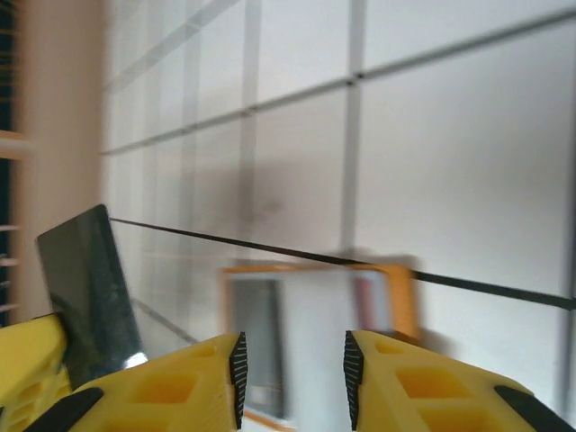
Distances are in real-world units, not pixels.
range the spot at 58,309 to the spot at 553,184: 8.2 inches
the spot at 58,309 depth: 6.3 inches
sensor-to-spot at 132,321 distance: 5.4 inches
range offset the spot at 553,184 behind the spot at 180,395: 2.1 inches
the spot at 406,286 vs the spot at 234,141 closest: The spot at 406,286
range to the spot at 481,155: 5.7 inches
